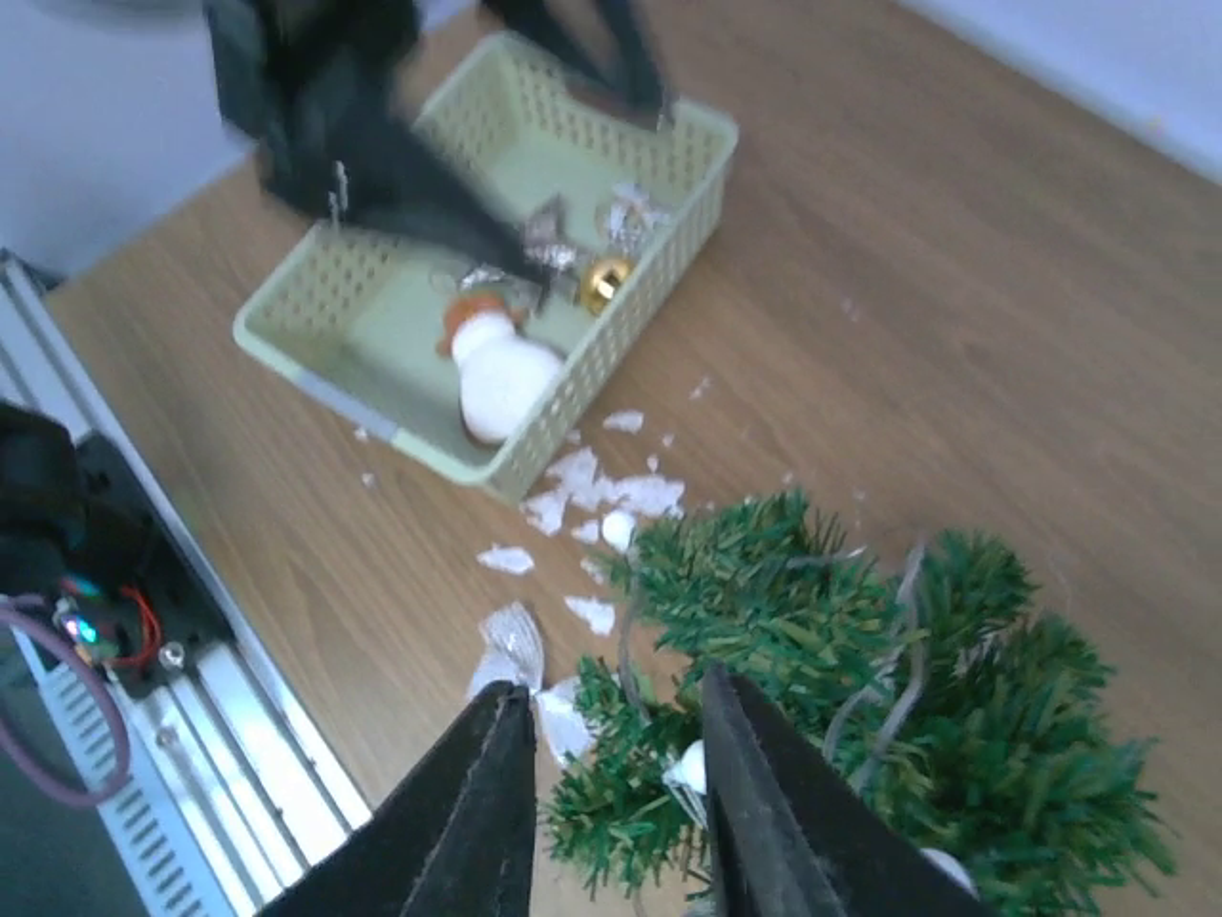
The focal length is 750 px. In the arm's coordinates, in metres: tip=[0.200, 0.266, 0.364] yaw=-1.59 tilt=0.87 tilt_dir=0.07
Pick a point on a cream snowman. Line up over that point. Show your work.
Cream snowman: pixel (506, 371)
Going straight down, the gripper lands at: (670, 754)
Offset right in the image ≈ -0.107 m
Offset up in the image ≈ 0.243 m
Image right, in the arm's axes = (cos(yaw), sin(yaw)) = (cos(-1.59), sin(-1.59)) = (-0.019, -1.000)
Image up, in the arm's axes = (-sin(yaw), cos(yaw)) = (1.000, -0.019)
Move = offset right × image right + offset up × image up = -0.107 × (-0.019, -1.000) + 0.243 × (1.000, -0.019) = (0.245, 0.102) m
New position = tip + move = (0.200, 0.266) + (0.245, 0.102) = (0.445, 0.368) m
Distance to move = √(0.245² + 0.102²) = 0.265 m
Lined up before the move (within 0.02 m)? 0.265 ≥ 0.02, so no
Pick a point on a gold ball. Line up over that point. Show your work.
Gold ball: pixel (604, 277)
Going straight down, the gripper lands at: (670, 754)
Offset right in the image ≈ -0.040 m
Offset up in the image ≈ 0.302 m
Image right, in the arm's axes = (cos(yaw), sin(yaw)) = (cos(-1.59), sin(-1.59)) = (-0.019, -1.000)
Image up, in the arm's axes = (-sin(yaw), cos(yaw)) = (1.000, -0.019)
Move = offset right × image right + offset up × image up = -0.040 × (-0.019, -1.000) + 0.302 × (1.000, -0.019) = (0.303, 0.034) m
New position = tip + move = (0.200, 0.266) + (0.303, 0.034) = (0.503, 0.300) m
Distance to move = √(0.303² + 0.034²) = 0.305 m
Lined up before the move (within 0.02 m)? 0.305 ≥ 0.02, so no
